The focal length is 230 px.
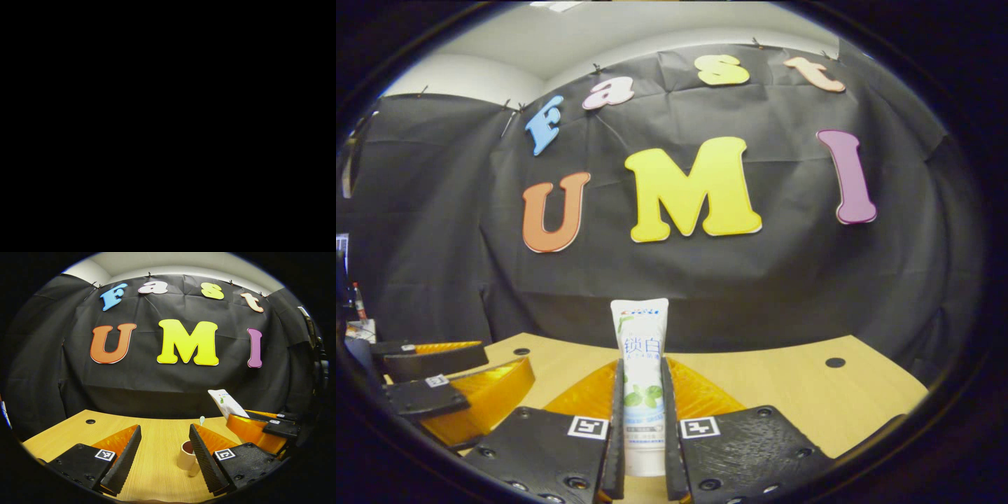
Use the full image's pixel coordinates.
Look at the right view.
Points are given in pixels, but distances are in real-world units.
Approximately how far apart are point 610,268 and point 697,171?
409mm

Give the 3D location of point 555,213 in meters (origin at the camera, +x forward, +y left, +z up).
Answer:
(0.729, 0.417, 0.163)

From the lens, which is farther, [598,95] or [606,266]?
[598,95]

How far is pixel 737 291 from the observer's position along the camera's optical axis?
1.834 feet

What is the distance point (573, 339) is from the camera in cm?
65.1

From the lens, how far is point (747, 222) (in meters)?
0.561

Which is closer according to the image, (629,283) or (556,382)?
(556,382)

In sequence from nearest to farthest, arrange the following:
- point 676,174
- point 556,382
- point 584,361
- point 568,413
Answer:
point 568,413, point 556,382, point 584,361, point 676,174

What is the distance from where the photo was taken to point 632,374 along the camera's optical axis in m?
0.110

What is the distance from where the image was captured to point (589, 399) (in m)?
0.080

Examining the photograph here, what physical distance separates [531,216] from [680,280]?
2.123ft

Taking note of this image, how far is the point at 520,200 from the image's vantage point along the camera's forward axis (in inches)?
31.31

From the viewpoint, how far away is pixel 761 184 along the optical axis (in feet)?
1.802

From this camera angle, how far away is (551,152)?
0.782 m

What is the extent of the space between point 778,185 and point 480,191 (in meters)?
1.275

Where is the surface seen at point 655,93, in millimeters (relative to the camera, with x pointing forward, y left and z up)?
(670, 40, 701)

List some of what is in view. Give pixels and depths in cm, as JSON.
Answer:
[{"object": "desktop", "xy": [792, 384], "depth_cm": 34.4}, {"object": "upright toothpaste", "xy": [642, 378], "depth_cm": 10.7}]

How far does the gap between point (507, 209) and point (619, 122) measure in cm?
63.4
